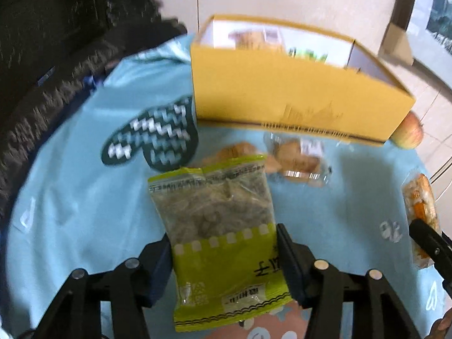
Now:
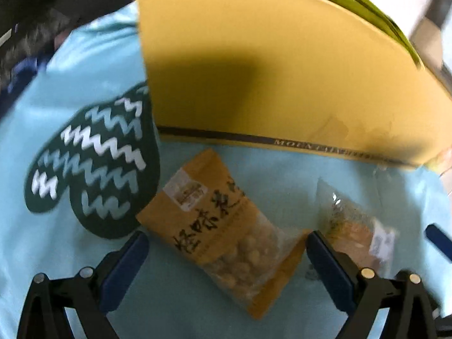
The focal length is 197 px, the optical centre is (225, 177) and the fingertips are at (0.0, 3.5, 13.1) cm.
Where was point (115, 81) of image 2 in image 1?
[164, 94]
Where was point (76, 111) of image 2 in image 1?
[141, 110]
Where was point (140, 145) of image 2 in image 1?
[186, 128]
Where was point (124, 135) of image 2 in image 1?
[175, 124]
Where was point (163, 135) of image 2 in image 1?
[199, 123]
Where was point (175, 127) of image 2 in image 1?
[210, 118]
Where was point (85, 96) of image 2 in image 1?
[144, 102]
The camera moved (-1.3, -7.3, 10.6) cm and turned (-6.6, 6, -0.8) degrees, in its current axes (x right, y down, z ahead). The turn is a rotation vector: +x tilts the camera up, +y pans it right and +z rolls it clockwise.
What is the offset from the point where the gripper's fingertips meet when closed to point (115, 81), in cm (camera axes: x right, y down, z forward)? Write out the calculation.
Match in image 1: (164, 94)
Lens distortion: too large to triangulate
Estimated depth ~ 17.1 cm
Right of the camera ~ -12.1 cm
Down from the camera ~ -10.5 cm
Offset = (right, down, depth) - fingertips = (-12.1, -10.5, 17.1) - (0.0, 3.5, 13.1) = (-12.1, -14.0, 4.0) cm
Would closing now pinch that exact spot? no
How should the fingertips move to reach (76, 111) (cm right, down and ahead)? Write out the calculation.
Match in image 1: (141, 110)
Lens distortion: too large to triangulate
Estimated depth ~ 14.8 cm
Right of the camera ~ -15.1 cm
Down from the camera ~ -6.6 cm
Offset = (right, down, depth) - fingertips = (-15.1, -6.6, 14.8) - (0.0, 3.5, 13.1) = (-15.1, -10.1, 1.7) cm
Would closing now pinch that exact spot? no
